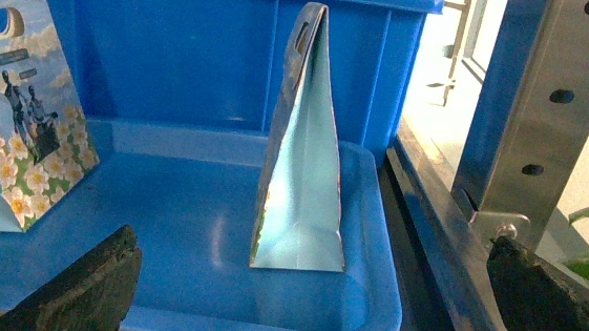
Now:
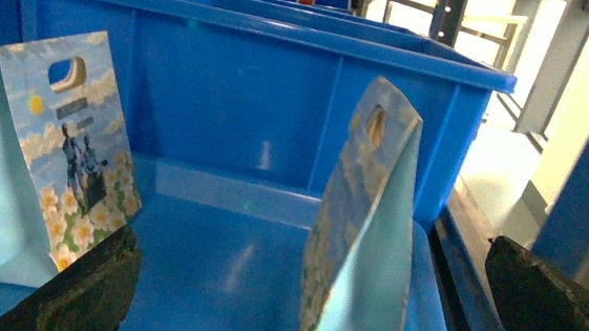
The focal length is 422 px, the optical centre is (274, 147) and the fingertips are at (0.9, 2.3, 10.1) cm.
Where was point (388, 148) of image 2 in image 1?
[306, 46]
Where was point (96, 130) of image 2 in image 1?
[41, 82]
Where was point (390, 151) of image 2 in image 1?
[306, 46]
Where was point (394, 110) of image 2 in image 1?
[314, 18]
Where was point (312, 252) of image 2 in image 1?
[262, 176]
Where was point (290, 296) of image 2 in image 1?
[248, 220]
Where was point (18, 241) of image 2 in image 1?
out of view
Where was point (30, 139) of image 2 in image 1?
out of view
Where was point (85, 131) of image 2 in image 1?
[29, 82]
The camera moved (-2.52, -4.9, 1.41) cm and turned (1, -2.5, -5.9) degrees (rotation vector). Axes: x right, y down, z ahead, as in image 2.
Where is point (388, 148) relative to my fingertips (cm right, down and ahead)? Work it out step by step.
In image 1: (306, 46)
Lens distortion: small
Without the rotation = (306, 46) rotated by (-1, 2.5, 5.9) degrees = (334, 58)
Disparity in y = 58 - 148 = -90 px
Pixels from centre = 58 - 147 = -89 px
Depth = (focal length * move down - pixels from centre * move ahead) / disparity = (422 * (-4.9) - (-89) * 1.41) / (-90) = (-2067.8 - (-125.49)) / (-90) = -1942.31 / (-90) = 21.6 cm
Right of the camera = (x - centre x) * depth / focal length = (388 - 274) * 21.6 / 422 = 5.8 cm
Down from the camera = (y - centre y) * depth / focal length = (148 - 147) * 21.6 / 422 = 0.1 cm
Offset = (right, down, depth) - fingertips = (5.8, 0.1, 21.6) - (0.9, 2.3, 10.1) = (4.9, -2.2, 11.5) cm
Would the fingertips close on that exact spot? no
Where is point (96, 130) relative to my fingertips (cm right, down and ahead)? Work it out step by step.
In image 1: (41, 82)
Lens distortion: small
Without the rotation = (41, 82) rotated by (-1, 2.5, 5.9) degrees = (72, 69)
Disparity in y = 69 - 130 = -61 px
Pixels from centre = 69 - 147 = -78 px
Depth = (focal length * move down - pixels from centre * move ahead) / disparity = (422 * (-4.9) - (-78) * 1.41) / (-61) = (-2067.8 - (-109.98)) / (-61) = -1957.82 / (-61) = 32.1 cm
Right of the camera = (x - centre x) * depth / focal length = (96 - 274) * 32.1 / 422 = -13.5 cm
Down from the camera = (y - centre y) * depth / focal length = (130 - 147) * 32.1 / 422 = -1.3 cm
Offset = (right, down, depth) - fingertips = (-13.5, -1.3, 32.1) - (0.9, 2.3, 10.1) = (-14.4, -3.6, 22.0) cm
Would the fingertips close on that exact spot? no
